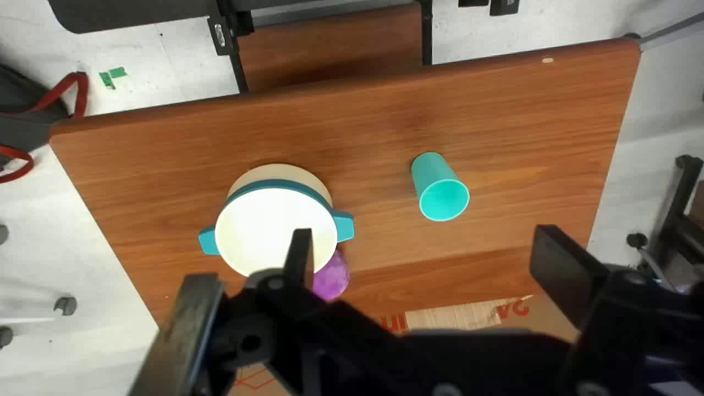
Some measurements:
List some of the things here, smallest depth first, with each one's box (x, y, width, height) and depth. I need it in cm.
- white pot: [199, 164, 155, 112], 39.9 cm
- teal cup: [411, 152, 59, 70], 41.3 cm
- purple ball: [312, 250, 37, 51], 46.5 cm
- cardboard box: [230, 295, 348, 101], 58.6 cm
- black bag: [0, 64, 69, 103], 103.6 cm

